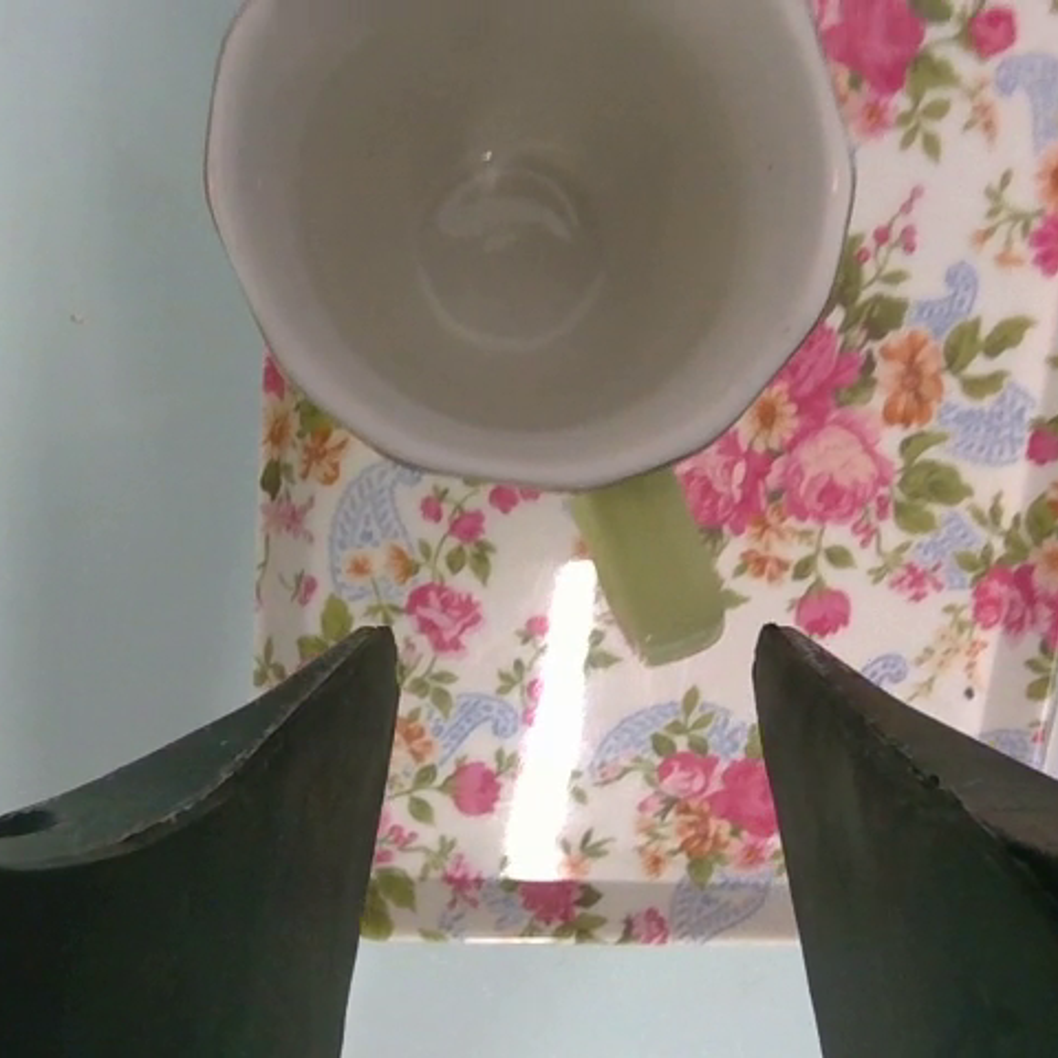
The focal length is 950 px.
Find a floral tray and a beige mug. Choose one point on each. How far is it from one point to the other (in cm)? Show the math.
Floral tray: pixel (891, 494), depth ≈ 25.6 cm
Beige mug: pixel (470, 320), depth ≈ 21.2 cm
Offset across the image ≈ 11.5 cm
Depth offset = 25.6 − 21.2 = 4.4 cm
Straight-line distance = √(offset across the image² + depth offset²) = √(11.5² + 4.4²) = 12.3 cm
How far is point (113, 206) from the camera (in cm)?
22.1
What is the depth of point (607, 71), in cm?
15.9
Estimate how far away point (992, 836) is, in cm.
6.8
